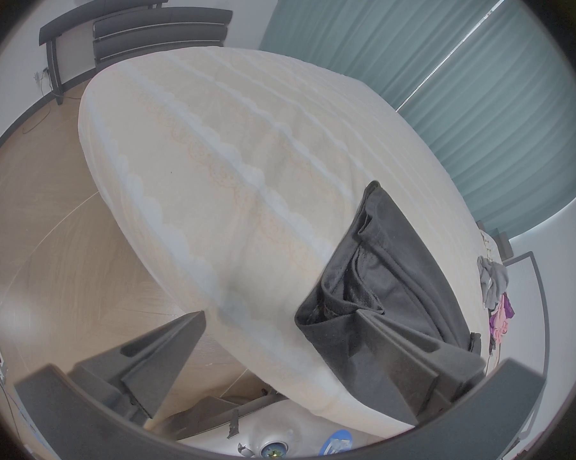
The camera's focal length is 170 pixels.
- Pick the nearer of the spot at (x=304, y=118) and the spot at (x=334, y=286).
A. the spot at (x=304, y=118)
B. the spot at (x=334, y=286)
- B
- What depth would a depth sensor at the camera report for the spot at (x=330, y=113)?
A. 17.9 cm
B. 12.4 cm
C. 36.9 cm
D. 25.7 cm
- D
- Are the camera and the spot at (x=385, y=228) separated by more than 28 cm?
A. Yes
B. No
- B
